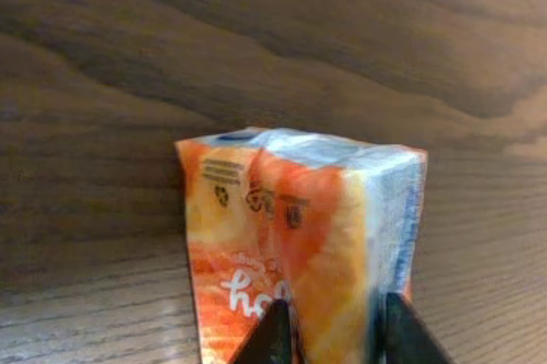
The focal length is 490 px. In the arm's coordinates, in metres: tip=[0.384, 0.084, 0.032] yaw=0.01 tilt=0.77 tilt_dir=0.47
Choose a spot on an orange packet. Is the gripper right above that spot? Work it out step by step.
Orange packet: at (299, 217)
Going straight down, the gripper lands at: (325, 339)
Offset right in the image ≈ -0.011 m
Offset up in the image ≈ 0.027 m
Image right, in the arm's axes = (cos(yaw), sin(yaw)) = (cos(0.01), sin(0.01)) = (1.000, 0.010)
Image up, in the arm's axes = (-sin(yaw), cos(yaw)) = (-0.010, 1.000)
Move = offset right × image right + offset up × image up = -0.011 × (1.000, 0.010) + 0.027 × (-0.010, 1.000) = (-0.011, 0.027) m
Goal = tip + move = (0.384, 0.084) + (-0.011, 0.027) = (0.373, 0.111) m
Distance to move = √((-0.011)² + 0.027²) = 0.029 m
Lined up (within 0.02 m)? 0.029 ≥ 0.02, so no
